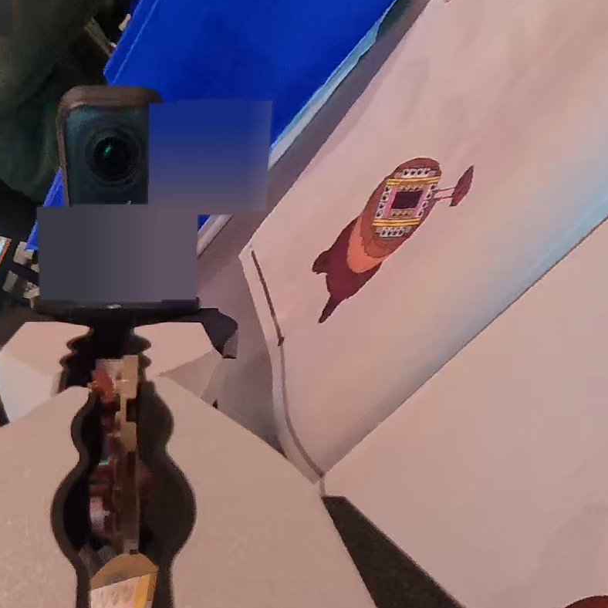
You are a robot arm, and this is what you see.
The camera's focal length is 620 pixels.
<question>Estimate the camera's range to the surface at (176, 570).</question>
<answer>around 7.4 cm</answer>
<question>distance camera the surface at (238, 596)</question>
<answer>around 7.2 cm</answer>
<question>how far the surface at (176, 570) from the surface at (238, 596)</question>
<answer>around 0.9 cm</answer>
